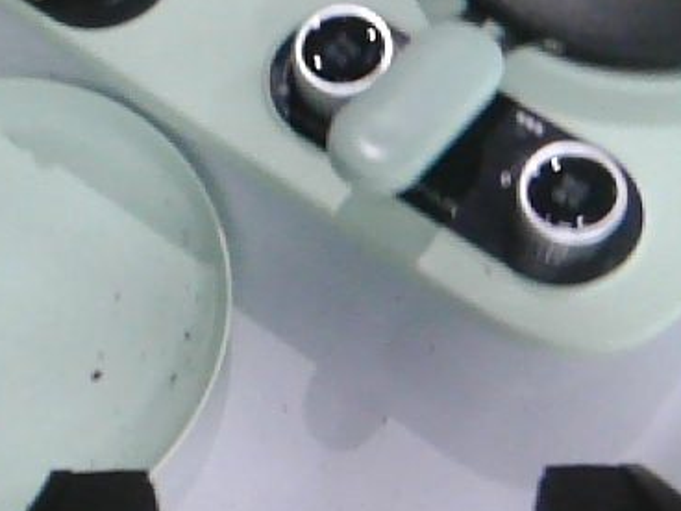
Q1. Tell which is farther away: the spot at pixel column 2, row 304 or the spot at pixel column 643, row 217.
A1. spot at pixel column 2, row 304

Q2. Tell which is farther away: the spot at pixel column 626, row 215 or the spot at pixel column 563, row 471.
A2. spot at pixel column 626, row 215

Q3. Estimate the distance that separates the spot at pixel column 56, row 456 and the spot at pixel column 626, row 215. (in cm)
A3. 21.5

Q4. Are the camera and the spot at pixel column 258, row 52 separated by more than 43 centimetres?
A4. No.

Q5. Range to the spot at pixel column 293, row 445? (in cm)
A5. 33.1

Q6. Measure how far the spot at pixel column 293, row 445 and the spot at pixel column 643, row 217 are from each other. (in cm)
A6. 14.5

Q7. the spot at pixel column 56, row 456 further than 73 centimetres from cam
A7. No.

